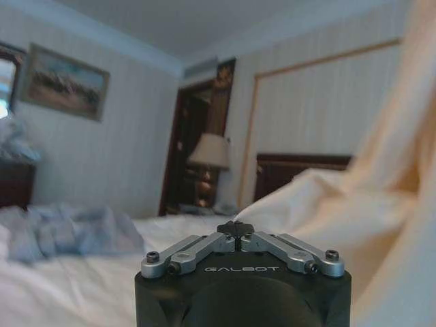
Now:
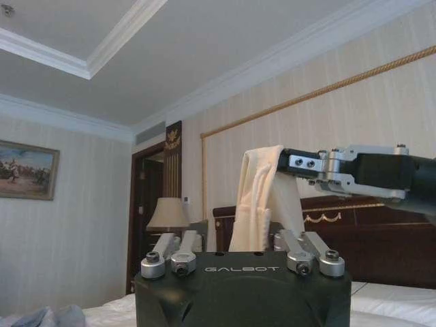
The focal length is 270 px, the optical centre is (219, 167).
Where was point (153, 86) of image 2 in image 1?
[213, 13]
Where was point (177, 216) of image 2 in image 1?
[218, 156]
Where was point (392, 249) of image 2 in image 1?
out of view
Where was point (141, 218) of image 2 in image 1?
[179, 154]
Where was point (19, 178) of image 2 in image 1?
[72, 94]
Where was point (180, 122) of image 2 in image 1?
[234, 59]
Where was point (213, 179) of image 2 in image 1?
[262, 123]
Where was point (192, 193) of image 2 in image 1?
[236, 134]
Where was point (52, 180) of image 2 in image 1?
[101, 101]
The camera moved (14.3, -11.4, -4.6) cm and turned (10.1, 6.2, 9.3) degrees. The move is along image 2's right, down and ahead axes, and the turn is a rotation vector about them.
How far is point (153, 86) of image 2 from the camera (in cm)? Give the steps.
In image 1: (213, 13)
Lens distortion: small
With the camera's turn undone = (213, 13) rotated by (-10.1, -6.2, -9.3) degrees = (166, 74)
Shift in x = 166 - 153 = 13 px
Pixels from centre = 166 - 219 = -53 px
Depth = (focal length · move right - pixels from centre · move ahead) / shift = (270 · 14.3 - (-53) · (-4.6)) / 13 = (3861 - 243.8) / 13 = 3617.2 / 13 = 278.2 cm
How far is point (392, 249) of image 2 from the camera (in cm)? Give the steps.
In image 1: out of view, so can't triangulate
Estimated depth ≈ 146.1 cm
